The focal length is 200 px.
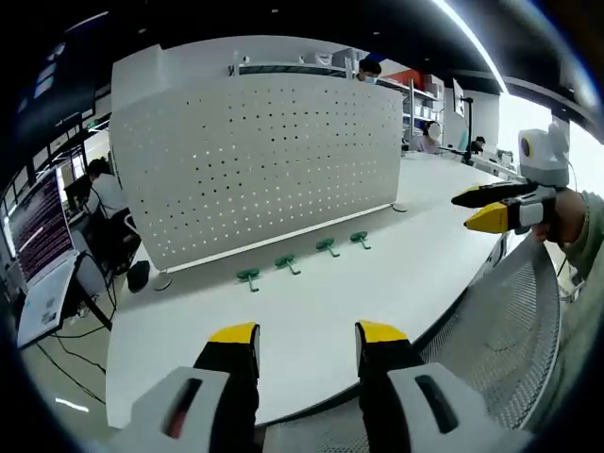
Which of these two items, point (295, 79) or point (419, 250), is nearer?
point (295, 79)

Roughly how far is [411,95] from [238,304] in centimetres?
377.9

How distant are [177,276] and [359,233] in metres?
0.420

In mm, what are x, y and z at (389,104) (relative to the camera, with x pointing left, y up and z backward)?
(-231, 347, -433)

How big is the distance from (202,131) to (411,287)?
0.469 metres

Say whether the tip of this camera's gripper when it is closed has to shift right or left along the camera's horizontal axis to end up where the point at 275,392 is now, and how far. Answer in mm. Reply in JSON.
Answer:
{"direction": "left", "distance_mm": 34}

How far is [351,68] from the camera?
1.997 meters

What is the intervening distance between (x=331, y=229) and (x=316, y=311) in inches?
9.79

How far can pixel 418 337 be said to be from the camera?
22.8 cm

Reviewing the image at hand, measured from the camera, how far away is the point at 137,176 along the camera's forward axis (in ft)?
0.866

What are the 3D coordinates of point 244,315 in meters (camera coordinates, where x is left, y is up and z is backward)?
(0.096, -0.136, -0.290)

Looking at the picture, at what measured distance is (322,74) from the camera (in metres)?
2.323

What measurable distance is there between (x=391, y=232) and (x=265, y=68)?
2.476 metres

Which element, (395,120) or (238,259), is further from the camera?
(395,120)

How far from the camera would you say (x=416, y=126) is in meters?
3.161

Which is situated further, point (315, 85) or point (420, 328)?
point (315, 85)

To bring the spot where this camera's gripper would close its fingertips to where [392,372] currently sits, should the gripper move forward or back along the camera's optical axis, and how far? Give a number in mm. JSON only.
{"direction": "back", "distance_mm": 68}

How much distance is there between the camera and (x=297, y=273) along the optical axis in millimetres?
370

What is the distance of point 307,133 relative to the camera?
0.384 meters

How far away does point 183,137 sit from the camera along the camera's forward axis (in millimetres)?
280

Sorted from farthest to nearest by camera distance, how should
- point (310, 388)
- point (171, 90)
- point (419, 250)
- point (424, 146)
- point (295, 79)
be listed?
1. point (424, 146)
2. point (419, 250)
3. point (295, 79)
4. point (171, 90)
5. point (310, 388)

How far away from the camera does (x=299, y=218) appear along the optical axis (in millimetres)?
473

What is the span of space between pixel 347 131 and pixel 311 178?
145 millimetres

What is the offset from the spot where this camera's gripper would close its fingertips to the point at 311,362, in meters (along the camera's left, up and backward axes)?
(-0.011, -0.121, -0.095)

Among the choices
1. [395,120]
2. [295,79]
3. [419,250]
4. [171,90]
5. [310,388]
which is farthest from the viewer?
[395,120]

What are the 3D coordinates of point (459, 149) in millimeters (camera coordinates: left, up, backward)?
(-1690, 893, -1571)

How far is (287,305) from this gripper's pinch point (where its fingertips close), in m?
0.198
